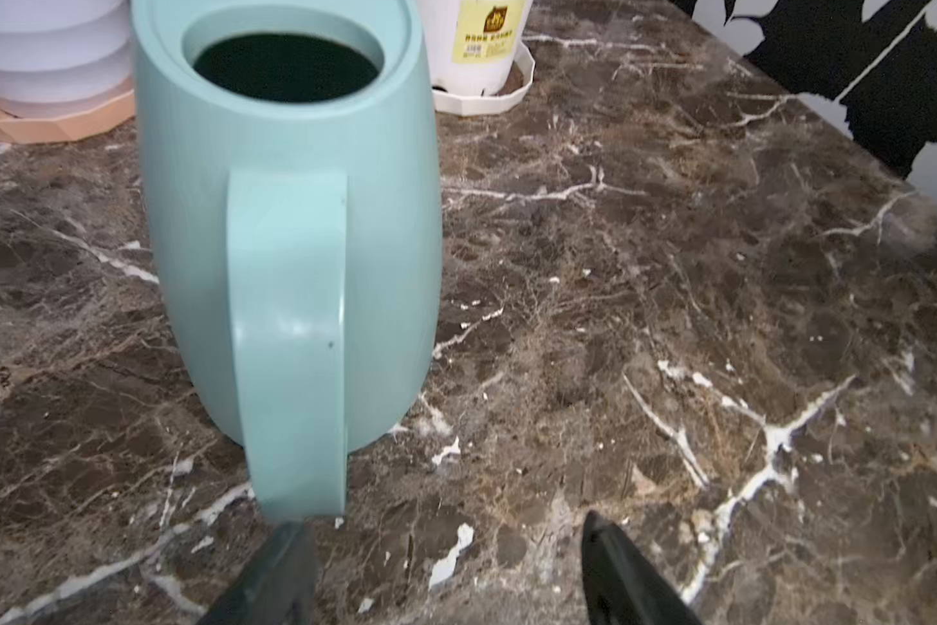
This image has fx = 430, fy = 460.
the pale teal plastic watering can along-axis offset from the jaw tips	0.045 meters
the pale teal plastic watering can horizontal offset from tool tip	Left 0.039 meters
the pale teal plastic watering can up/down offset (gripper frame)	Up 0.059 meters
